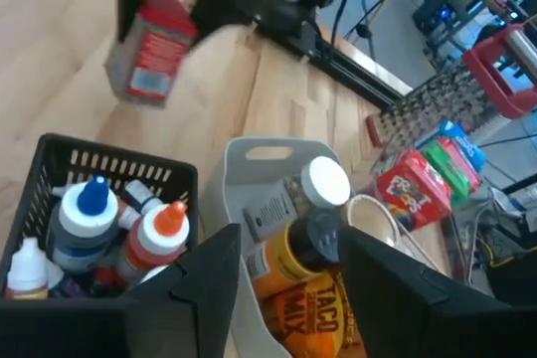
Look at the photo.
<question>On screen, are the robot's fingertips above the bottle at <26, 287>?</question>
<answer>Yes.</answer>
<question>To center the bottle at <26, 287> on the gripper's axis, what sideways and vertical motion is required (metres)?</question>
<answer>The gripper should go 0.14 metres left and 0.05 metres down.</answer>
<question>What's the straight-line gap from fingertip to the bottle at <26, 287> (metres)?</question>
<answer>My estimate: 0.15 metres.</answer>
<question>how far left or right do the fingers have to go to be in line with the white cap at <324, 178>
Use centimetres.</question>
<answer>It comes to 4 centimetres right.</answer>
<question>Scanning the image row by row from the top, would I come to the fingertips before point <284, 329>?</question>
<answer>Yes.</answer>
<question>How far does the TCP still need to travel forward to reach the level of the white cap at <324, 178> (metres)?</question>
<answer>About 0.15 metres along the axis.</answer>
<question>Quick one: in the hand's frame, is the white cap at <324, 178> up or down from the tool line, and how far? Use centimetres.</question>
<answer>Move 4 centimetres down.</answer>
